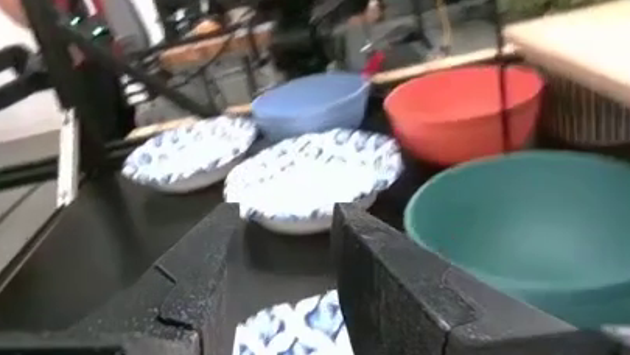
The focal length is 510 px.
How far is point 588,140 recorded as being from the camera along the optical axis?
0.58 meters

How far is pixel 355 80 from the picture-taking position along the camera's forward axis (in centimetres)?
74.6

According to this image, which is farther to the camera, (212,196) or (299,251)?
(212,196)

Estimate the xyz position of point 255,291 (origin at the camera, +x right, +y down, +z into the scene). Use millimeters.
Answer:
(-52, 97, 437)

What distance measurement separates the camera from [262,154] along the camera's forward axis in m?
0.63

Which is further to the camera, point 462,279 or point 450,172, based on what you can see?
point 450,172

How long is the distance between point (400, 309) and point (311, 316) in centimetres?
27.2

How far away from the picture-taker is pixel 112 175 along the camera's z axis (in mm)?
804

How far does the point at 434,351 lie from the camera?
0.215 feet

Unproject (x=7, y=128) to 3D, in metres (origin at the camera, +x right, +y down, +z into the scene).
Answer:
(-2.990, -0.468, 4.571)

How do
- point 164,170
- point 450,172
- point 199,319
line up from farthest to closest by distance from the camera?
point 164,170 > point 450,172 > point 199,319

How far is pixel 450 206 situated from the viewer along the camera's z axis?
395 mm

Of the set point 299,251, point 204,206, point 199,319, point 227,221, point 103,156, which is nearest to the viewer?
point 199,319

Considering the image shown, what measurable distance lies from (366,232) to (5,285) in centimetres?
59.0

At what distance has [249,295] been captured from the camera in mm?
434

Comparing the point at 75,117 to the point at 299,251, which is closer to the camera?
the point at 299,251

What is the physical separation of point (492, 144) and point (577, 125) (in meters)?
0.12

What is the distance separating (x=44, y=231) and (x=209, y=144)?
10.58 inches

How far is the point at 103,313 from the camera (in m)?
0.06

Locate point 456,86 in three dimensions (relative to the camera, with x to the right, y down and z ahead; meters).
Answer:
(0.172, -0.113, 0.648)

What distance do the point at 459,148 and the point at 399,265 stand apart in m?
0.48

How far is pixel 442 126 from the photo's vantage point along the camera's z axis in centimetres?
53.2

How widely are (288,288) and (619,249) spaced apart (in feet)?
0.78
